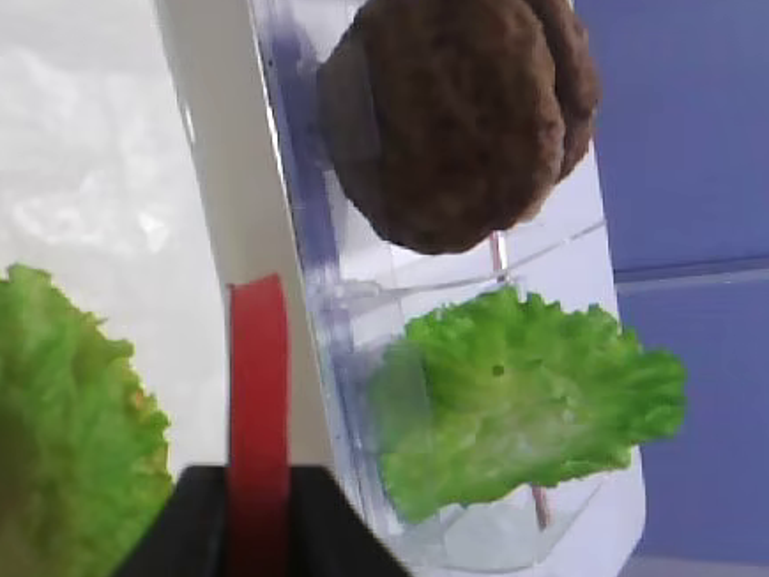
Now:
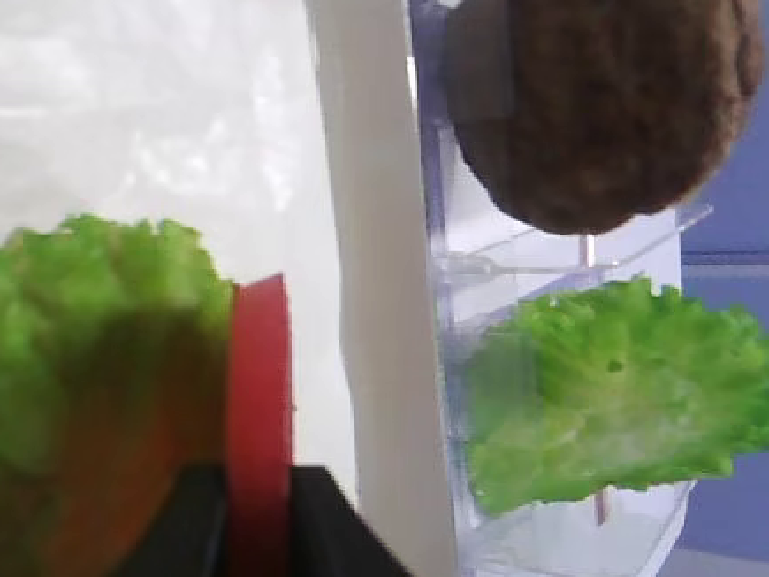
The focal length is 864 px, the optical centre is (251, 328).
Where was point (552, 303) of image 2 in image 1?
[438, 318]
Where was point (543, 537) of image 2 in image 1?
[458, 538]
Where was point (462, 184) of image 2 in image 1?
[354, 218]
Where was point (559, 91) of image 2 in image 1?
[415, 128]
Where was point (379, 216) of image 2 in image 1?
[255, 251]
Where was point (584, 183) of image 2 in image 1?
[445, 208]
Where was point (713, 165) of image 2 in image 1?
[545, 182]
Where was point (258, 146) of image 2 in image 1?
[130, 197]
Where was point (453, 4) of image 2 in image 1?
[323, 60]
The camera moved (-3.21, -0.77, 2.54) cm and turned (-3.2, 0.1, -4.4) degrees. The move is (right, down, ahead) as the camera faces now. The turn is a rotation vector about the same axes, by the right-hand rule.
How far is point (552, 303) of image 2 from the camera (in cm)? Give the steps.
In image 1: (438, 318)
Lens distortion: small
With the camera's turn undone = (438, 318) rotated by (3.2, -0.1, 4.4) degrees = (439, 284)
Shift in x = 439 - 552 = -113 px
Pixels from centre = 439 - 251 = 188 px
Depth = (focal length * move right - pixels from centre * move ahead) / shift = (864 * (-3.21) - 188 * 2.54) / (-113) = (-2773.44 - 477.52) / (-113) = -3250.96 / (-113) = 28.8 cm
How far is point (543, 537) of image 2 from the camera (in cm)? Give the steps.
In image 1: (458, 538)
Lens distortion: small
With the camera's turn undone = (458, 538) rotated by (3.2, -0.1, 4.4) degrees = (439, 502)
Shift in x = 439 - 543 = -104 px
Pixels from centre = 439 - 251 = 188 px
Depth = (focal length * move right - pixels from centre * move ahead) / shift = (864 * (-3.21) - 188 * 2.54) / (-104) = (-2773.44 - 477.52) / (-104) = -3250.96 / (-104) = 31.3 cm
